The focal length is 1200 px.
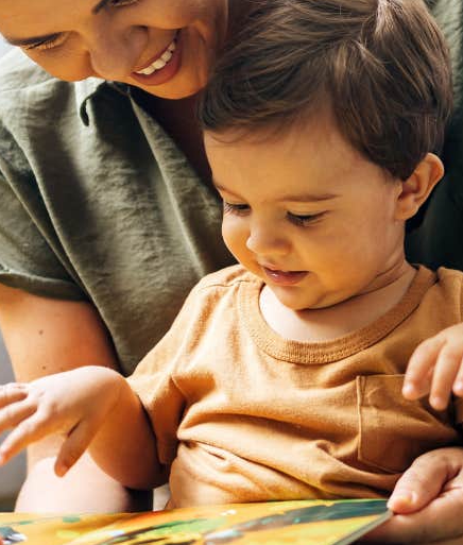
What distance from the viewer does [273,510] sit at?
748 mm

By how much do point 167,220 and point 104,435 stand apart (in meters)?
0.25

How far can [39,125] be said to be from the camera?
1.11 m

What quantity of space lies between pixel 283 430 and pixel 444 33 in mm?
379

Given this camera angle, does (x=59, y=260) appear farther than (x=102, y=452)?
Yes

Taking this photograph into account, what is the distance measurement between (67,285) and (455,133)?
1.25 ft

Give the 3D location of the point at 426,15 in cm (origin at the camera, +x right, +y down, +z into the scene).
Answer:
(15, -19, 90)

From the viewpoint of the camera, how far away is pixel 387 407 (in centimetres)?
84

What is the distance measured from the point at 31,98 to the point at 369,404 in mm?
472

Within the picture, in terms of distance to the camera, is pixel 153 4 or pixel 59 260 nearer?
pixel 153 4

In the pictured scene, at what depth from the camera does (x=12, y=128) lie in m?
1.11

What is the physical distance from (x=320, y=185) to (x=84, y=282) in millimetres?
343

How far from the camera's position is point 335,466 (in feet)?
2.70

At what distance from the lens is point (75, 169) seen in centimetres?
111

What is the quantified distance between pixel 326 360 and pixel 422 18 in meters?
0.27

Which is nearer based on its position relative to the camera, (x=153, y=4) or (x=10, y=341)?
(x=153, y=4)

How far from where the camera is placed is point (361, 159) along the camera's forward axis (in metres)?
0.85

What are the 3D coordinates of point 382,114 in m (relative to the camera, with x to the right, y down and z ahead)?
(0.11, -0.11, 0.84)

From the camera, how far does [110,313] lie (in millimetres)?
1103

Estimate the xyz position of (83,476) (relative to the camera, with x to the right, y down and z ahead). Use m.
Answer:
(-0.12, 0.17, 1.02)

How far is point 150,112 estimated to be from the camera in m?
1.08
